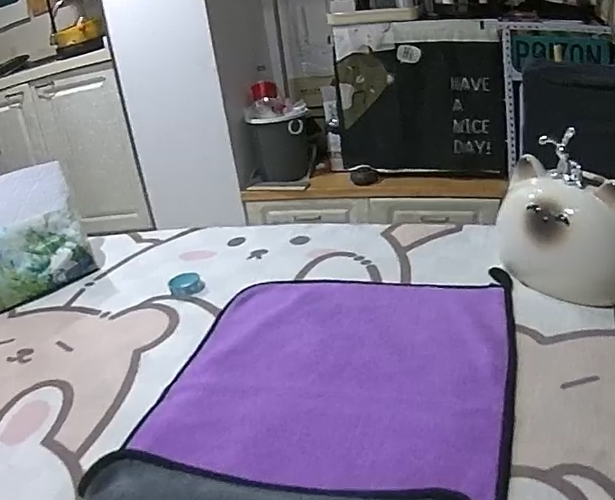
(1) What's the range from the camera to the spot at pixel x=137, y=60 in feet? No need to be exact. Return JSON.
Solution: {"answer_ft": 8}
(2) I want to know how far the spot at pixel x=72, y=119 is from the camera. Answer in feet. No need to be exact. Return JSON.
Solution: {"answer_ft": 8}
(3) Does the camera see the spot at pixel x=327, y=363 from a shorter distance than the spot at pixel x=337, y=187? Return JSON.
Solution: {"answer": true}
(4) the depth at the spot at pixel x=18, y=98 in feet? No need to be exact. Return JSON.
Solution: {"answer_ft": 8}
